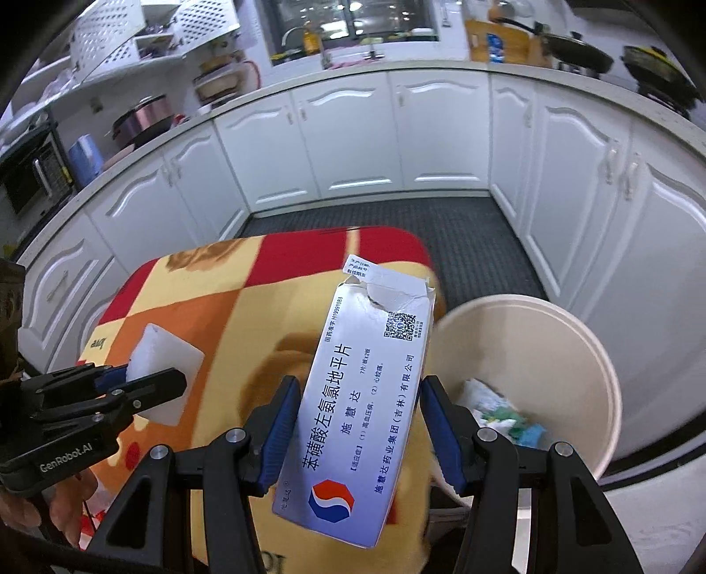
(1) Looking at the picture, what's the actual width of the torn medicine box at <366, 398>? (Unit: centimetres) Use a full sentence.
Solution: The real-world width of the torn medicine box at <366, 398> is close to 4.3 cm.
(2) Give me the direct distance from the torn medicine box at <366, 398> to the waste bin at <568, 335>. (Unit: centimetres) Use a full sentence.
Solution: The straight-line distance between the torn medicine box at <366, 398> and the waste bin at <568, 335> is 32.6 cm.
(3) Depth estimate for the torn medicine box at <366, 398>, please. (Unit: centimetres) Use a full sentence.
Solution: Relative to the camera, the torn medicine box at <366, 398> sits at a depth of 10.0 cm.
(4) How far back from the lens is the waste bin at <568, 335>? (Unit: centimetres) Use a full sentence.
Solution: Along the camera's viewing axis, the waste bin at <568, 335> is 27.5 cm out.
